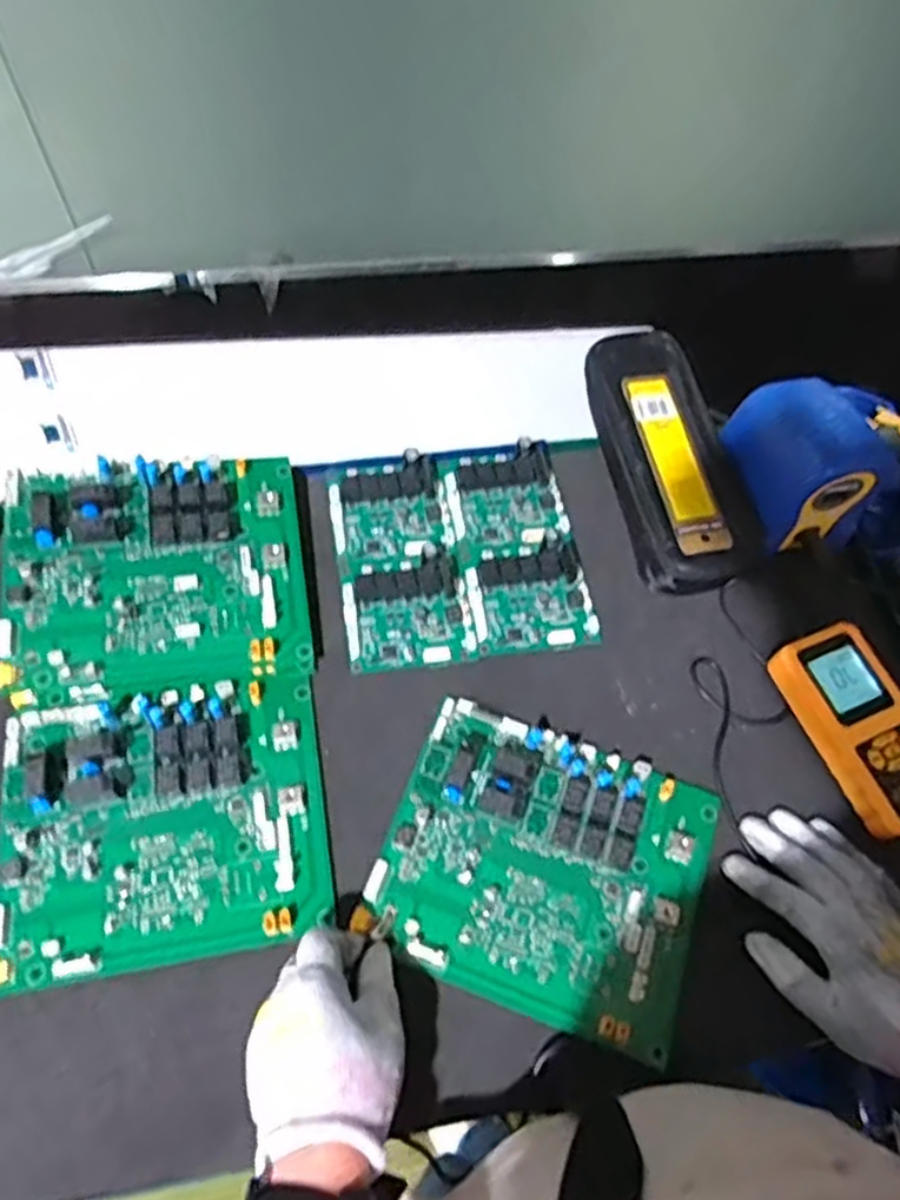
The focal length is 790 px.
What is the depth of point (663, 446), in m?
0.620
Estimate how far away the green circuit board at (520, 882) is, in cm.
50.5
